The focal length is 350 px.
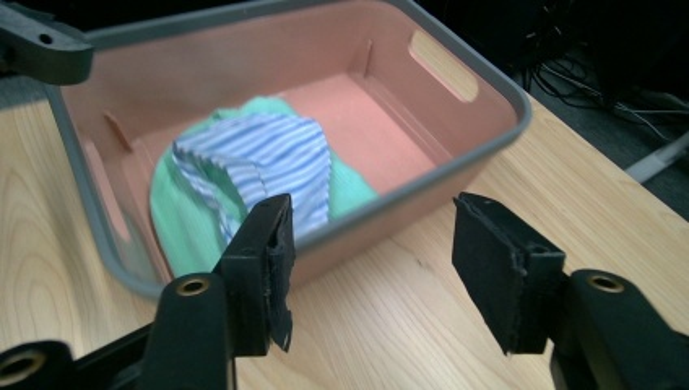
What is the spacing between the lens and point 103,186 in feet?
0.600

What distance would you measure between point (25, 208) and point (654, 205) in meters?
0.527

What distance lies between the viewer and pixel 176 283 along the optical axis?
0.218ft

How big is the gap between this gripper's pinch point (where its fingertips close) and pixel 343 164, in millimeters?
155

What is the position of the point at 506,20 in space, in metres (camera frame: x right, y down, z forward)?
(0.609, -0.655, 1.317)

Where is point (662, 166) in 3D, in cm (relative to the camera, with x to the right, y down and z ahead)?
(122.6, -10.8, 135.1)

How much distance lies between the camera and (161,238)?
23.8cm

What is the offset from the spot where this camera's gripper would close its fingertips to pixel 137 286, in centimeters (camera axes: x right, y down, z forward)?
(-9.1, 3.0, 2.7)

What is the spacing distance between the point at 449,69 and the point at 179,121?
0.935 ft

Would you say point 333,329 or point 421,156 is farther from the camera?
point 421,156

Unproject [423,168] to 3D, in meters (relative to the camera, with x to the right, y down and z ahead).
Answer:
(0.070, -0.023, 0.311)

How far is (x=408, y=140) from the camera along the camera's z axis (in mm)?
327

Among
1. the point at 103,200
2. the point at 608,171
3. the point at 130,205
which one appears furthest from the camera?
the point at 608,171

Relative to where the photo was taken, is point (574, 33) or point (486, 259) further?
point (574, 33)

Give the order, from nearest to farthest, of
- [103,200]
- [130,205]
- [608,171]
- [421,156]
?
1. [103,200]
2. [130,205]
3. [421,156]
4. [608,171]

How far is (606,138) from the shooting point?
4.731ft

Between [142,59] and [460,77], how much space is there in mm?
313

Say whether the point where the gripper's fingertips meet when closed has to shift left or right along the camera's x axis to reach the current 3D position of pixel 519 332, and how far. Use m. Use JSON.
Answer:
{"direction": "right", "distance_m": 0.027}

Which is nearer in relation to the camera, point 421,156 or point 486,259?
point 486,259

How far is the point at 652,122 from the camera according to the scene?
1496mm

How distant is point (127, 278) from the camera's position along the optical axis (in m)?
0.140

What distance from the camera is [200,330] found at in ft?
0.180

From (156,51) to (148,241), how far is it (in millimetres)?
135

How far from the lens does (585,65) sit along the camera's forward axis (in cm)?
170.4

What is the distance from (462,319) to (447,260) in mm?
44

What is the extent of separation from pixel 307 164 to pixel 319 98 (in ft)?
0.365

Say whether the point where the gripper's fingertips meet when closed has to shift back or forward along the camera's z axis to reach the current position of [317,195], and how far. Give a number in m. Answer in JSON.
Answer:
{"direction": "forward", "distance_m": 0.122}
